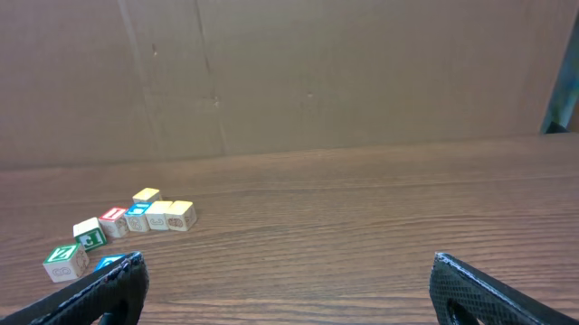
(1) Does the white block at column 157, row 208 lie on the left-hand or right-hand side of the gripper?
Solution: left
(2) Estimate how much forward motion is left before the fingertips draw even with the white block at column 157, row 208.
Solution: 11.0 in
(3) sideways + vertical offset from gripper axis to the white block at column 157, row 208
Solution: 7.4 in to the left, then 6.5 in down
